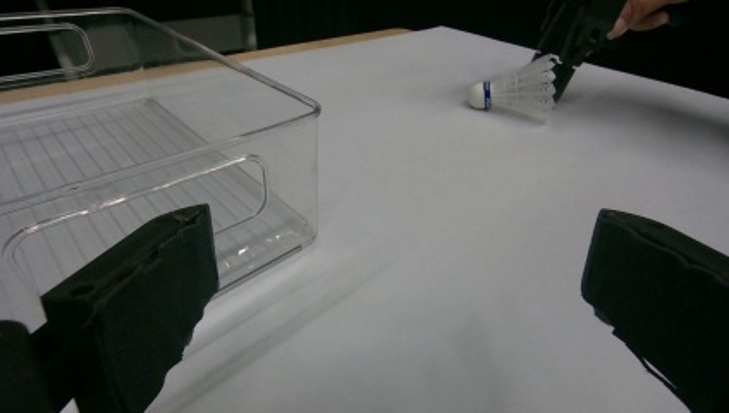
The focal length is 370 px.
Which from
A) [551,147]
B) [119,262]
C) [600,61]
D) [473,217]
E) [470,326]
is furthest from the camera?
[600,61]

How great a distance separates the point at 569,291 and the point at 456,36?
0.538 meters

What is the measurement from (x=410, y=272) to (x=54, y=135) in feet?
0.932

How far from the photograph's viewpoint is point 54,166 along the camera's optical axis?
0.248m

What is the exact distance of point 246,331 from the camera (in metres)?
0.165

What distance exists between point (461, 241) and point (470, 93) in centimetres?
22.0

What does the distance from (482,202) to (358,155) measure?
101mm

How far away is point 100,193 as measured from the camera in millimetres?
117

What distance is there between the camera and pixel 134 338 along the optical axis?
0.198ft

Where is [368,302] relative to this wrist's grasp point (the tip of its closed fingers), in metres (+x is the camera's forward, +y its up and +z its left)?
(0.069, -0.039, 0.008)

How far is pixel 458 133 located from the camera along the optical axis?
1.114 feet

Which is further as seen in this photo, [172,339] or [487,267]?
[487,267]

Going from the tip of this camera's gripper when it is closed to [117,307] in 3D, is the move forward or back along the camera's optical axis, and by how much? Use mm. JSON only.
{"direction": "back", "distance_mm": 57}

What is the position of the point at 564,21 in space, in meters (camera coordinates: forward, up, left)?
(0.374, 0.187, -0.202)

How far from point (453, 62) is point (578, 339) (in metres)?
0.422

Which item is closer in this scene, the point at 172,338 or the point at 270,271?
the point at 172,338

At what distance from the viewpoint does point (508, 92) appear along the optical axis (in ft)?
1.234

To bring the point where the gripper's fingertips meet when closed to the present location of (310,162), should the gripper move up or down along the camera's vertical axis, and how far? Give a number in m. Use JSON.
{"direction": "up", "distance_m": 0.028}

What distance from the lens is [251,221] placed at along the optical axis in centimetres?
17.0

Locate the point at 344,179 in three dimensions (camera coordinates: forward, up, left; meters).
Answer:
(0.265, 0.019, 0.014)

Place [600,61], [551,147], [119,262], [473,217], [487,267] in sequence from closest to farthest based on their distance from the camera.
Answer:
[119,262], [487,267], [473,217], [551,147], [600,61]

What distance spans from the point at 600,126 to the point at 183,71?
386mm

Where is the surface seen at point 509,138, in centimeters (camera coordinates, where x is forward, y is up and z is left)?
(33.9, 6.2, -13.2)

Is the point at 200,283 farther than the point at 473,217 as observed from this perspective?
No

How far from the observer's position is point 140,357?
0.202ft

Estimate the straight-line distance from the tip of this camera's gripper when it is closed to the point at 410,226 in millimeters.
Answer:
118

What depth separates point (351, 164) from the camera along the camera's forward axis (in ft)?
0.926
